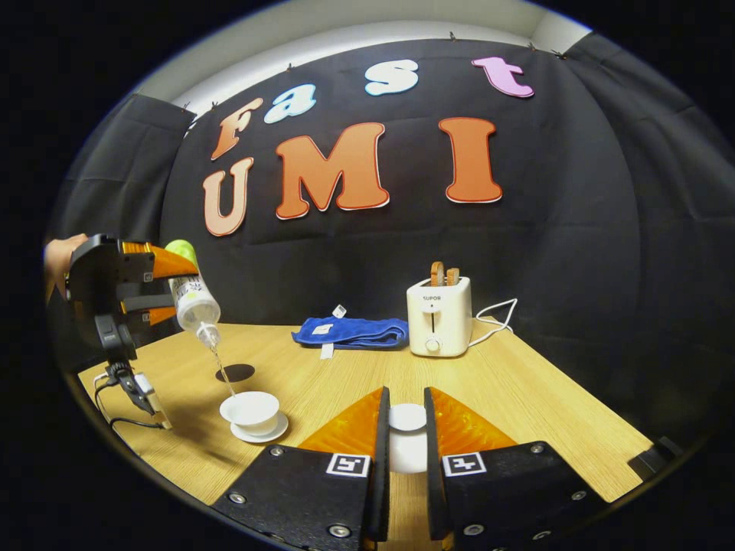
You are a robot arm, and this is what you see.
Let me know the depth of the cream toaster at pixel [438, 315]. Use cm. Reply in plain English.
Estimated at 44 centimetres.
Of the two, the folded blue cloth at pixel [351, 331] and the white teacup lid at pixel [407, 417], which one is farther back? Reply in plain English.
I'd go with the folded blue cloth.
From the camera, how far is the wooden table at pixel [524, 398]? Use cm. Reply in plain English.
The wooden table at pixel [524, 398] sits about 25 centimetres away.
Measure the straight-line distance from the folded blue cloth at pixel [351, 331] to the white teacup lid at pixel [407, 417]. Use cm. Reply in plain English.
The distance is about 51 centimetres.
Camera distance of the coaster at pixel [236, 373]? Use cm. Reply in plain English.
About 44 centimetres.
Could you check which is nearer to the camera, the point at [517, 431] or the point at [301, 172]? Reply in plain English.
The point at [517, 431], it seems.
